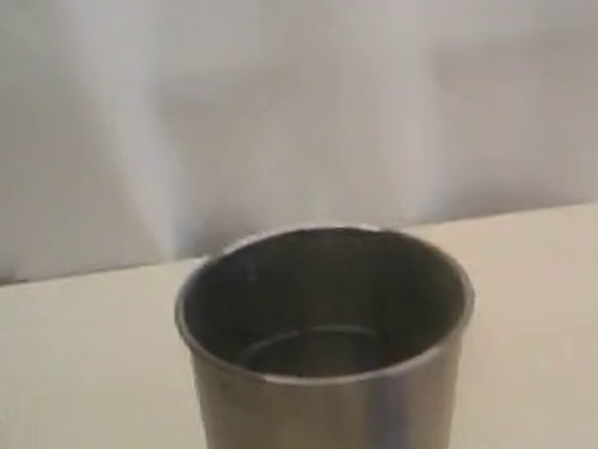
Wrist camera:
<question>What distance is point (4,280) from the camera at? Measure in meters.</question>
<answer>0.610 m</answer>
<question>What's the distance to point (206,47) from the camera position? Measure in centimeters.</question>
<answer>56.3 cm</answer>
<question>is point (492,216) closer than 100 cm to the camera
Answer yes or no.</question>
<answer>Yes</answer>
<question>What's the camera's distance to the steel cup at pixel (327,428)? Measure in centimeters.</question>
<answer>26.0 cm</answer>
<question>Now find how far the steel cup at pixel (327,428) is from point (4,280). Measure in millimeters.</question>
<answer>396 mm</answer>
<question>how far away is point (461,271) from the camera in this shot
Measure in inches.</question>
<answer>11.8 in</answer>
